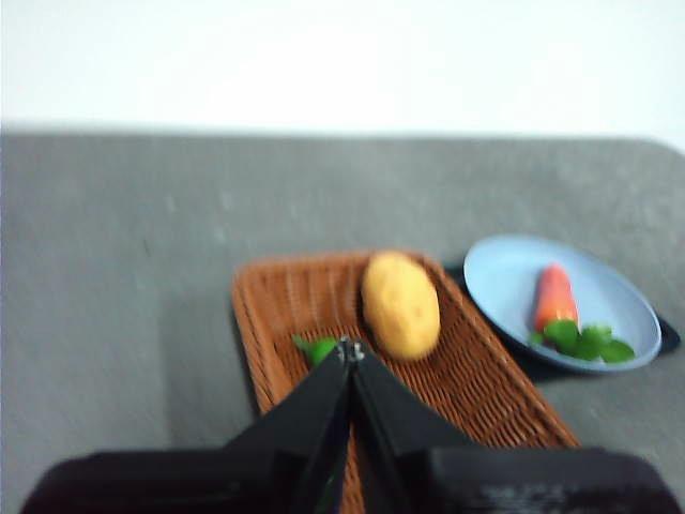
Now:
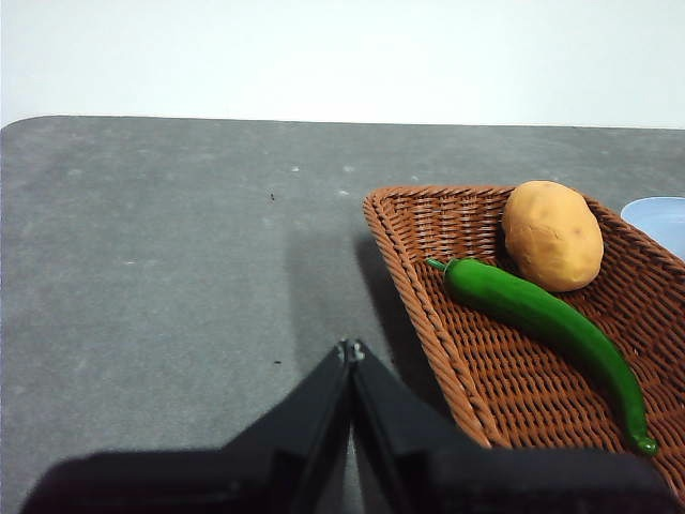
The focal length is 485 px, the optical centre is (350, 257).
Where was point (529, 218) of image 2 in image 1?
[380, 298]
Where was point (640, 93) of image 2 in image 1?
[502, 108]
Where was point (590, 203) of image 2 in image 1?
[434, 273]
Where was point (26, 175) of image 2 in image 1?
out of view
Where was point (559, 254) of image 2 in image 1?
[403, 334]
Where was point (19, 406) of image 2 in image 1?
out of view
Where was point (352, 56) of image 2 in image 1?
[228, 70]
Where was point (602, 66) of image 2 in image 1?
[468, 84]
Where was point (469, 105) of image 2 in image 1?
[348, 118]
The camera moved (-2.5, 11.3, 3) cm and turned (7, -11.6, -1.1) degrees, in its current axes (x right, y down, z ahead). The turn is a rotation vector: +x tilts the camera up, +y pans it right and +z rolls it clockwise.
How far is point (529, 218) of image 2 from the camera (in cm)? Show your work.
In image 1: (380, 298)
Lens distortion: small
With the camera's turn undone = (380, 298) rotated by (-7, 11.6, 1.1) degrees = (481, 363)
Shift in y = 363 - 218 = 145 px
Pixels from centre = 363 - 257 = 106 px
Depth = (focal length · move down - pixels from centre · move ahead) / shift = (485 · 11.3 - 106 · 3) / 145 = (5480.5 - 318) / 145 = 5162.5 / 145 = 35.6 cm
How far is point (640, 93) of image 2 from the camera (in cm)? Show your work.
In image 1: (502, 108)
Lens distortion: small
With the camera's turn undone = (502, 108) rotated by (-7, 11.6, 1.1) degrees = (615, 165)
Shift in y = 165 - 93 = 72 px
Pixels from centre = 165 - 257 = -92 px
Depth = (focal length · move down - pixels from centre · move ahead) / shift = (485 · 11.3 - (-92) · 3) / 72 = (5480.5 - (-276)) / 72 = 5756.5 / 72 = 80.0 cm
